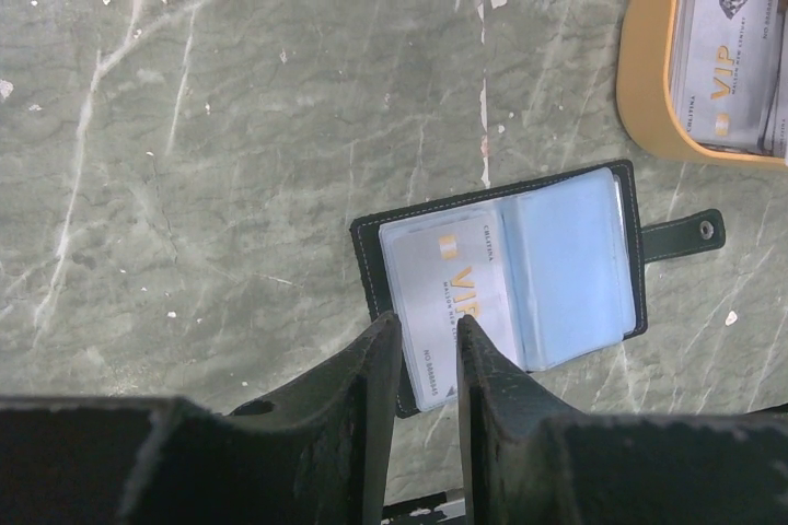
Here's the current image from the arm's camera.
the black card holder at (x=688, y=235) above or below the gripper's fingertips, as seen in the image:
above
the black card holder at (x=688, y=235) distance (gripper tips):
0.206 meters
